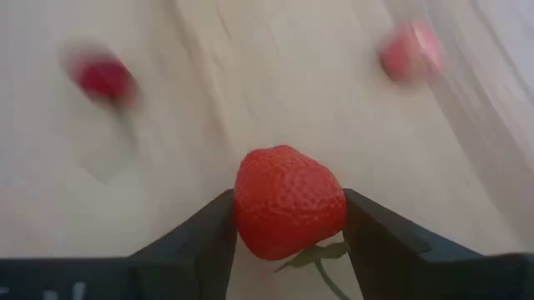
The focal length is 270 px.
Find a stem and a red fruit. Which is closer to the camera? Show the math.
Stem: pixel (335, 287), depth ~ 11.7 cm
Red fruit: pixel (289, 202), depth ~ 8.2 cm
Comparison: 8.2 < 11.7
Closer: red fruit
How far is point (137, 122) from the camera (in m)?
0.133
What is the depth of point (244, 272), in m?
0.118
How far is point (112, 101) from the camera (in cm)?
13.2
